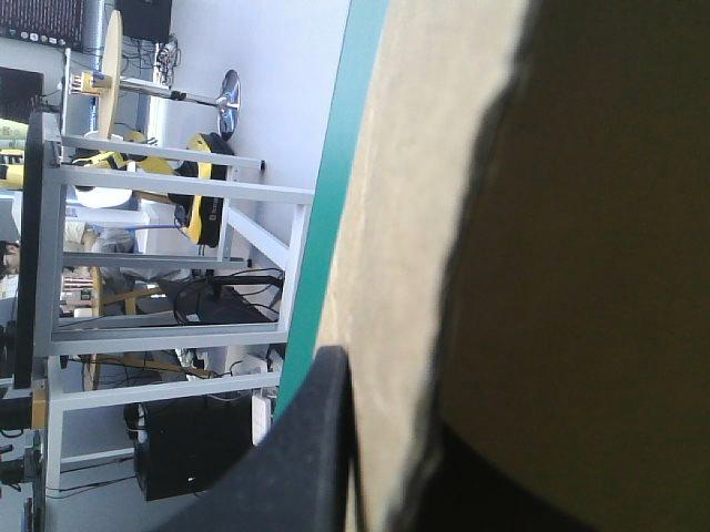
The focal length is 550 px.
Question: What is the depth value of pixel (277, 72)?
Answer: About 10.0 feet

Question: Estimate the distance from the camera to pixel (233, 197).
Answer: About 6.9 feet

Question: Given pixel (23, 99) and pixel (286, 91), return the one farther from the camera.
Answer: Pixel (23, 99)

Question: From pixel (233, 197), how far is pixel (23, 99)?
Answer: About 9.1 feet

